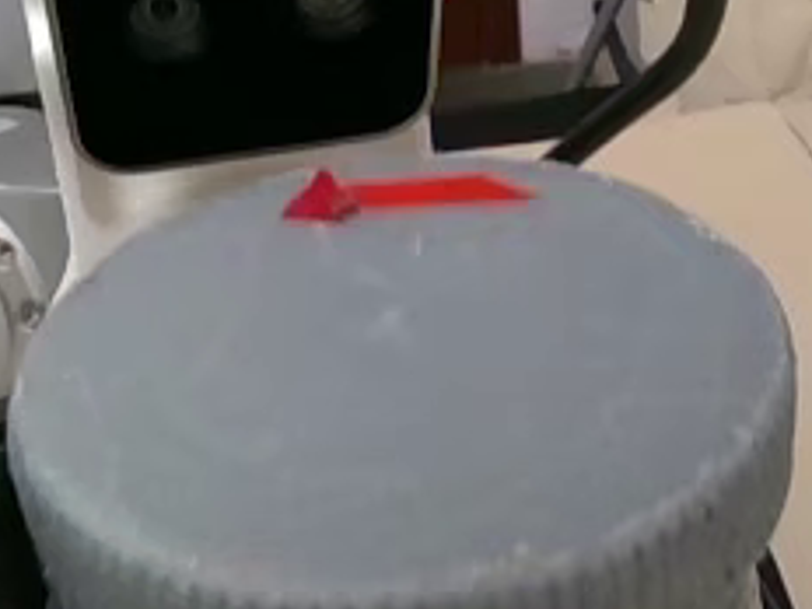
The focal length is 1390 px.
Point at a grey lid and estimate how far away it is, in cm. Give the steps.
Position in the image: (383, 467)
Opposite edges: (14, 479), (791, 408)
Size in pixels = sqrt((791 - 14)^2 + (479 - 408)^2) = 780 px
Real size ≈ 4.5 cm
Distance = focal length * real size / size in pixels = 1390 * 4.5 / 780 = 8.0 cm
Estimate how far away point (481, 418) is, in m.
0.077
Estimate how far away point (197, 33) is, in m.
0.141
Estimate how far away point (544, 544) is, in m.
0.069
